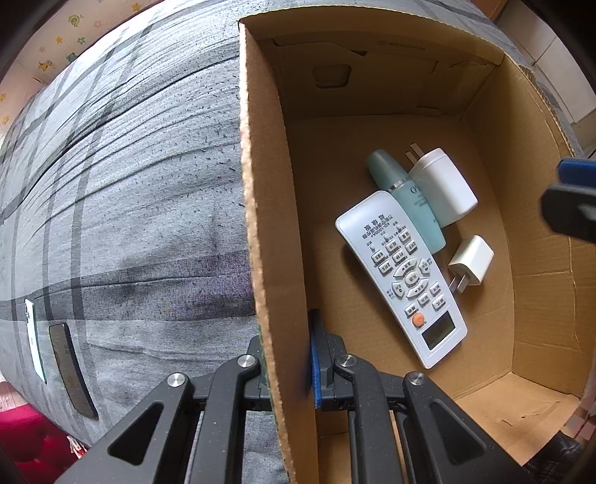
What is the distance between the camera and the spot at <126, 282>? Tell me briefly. 7.3 inches, roughly.
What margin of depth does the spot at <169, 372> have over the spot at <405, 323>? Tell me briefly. Around 1.2 inches deeper.
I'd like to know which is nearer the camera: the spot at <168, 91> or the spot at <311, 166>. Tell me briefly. The spot at <311, 166>.
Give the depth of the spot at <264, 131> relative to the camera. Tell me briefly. Somewhere near 3.0 inches.
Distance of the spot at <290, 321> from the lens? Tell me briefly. 2.9 inches from the camera.
